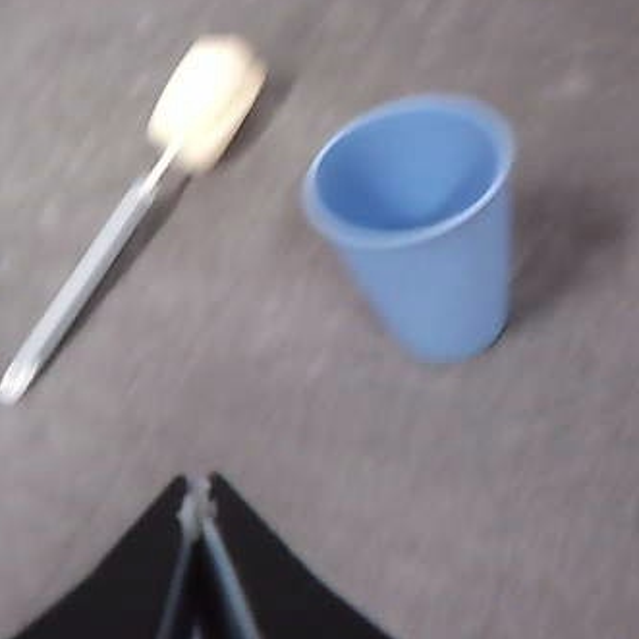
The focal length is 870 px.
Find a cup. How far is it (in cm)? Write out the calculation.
Pixel: (408, 188)
Endpoints: (404, 346), (408, 97)
Size in pixels = √((408 - 404)² + (346 - 97)²) = 249 px
Real size ≈ 11.7 cm
Depth = focal length · real size / size in pixels = 870 · 11.7 / 249 = 40.9 cm
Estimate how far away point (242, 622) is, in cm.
8.8
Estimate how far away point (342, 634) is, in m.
0.086
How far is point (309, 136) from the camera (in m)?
0.557
